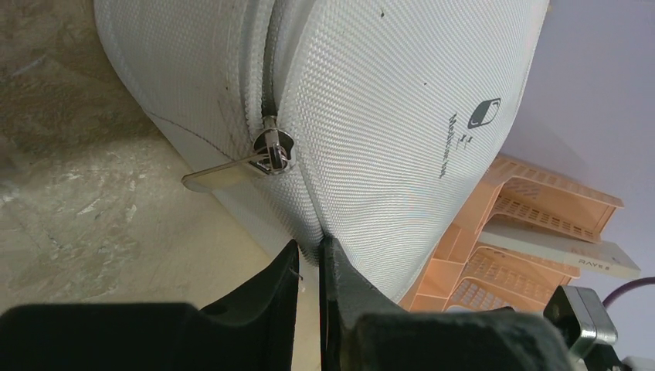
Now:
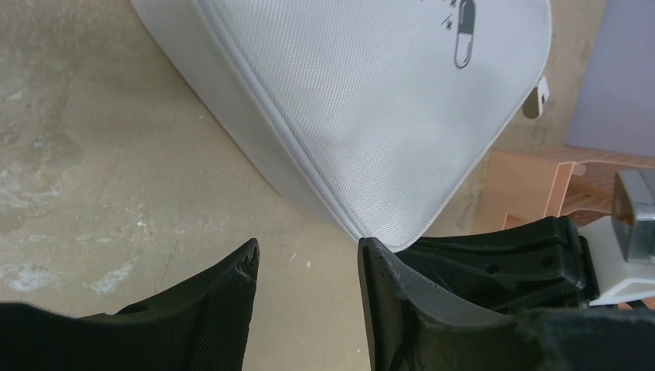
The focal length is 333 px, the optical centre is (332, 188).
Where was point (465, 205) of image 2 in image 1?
hidden
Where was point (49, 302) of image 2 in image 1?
out of view
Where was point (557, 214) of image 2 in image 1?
[484, 222]
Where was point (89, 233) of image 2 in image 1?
hidden
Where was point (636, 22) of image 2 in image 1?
[555, 54]
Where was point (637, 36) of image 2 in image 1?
[553, 67]
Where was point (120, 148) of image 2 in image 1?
[173, 234]
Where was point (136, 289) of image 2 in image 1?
hidden
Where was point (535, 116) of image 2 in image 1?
hidden
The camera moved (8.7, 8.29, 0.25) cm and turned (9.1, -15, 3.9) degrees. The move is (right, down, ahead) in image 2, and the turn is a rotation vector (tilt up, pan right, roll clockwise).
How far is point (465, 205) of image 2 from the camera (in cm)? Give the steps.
In image 1: hidden, so can't triangulate
Depth ≈ 47.4 cm
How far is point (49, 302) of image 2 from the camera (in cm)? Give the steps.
In image 1: out of view, so can't triangulate
Depth ≈ 18.8 cm
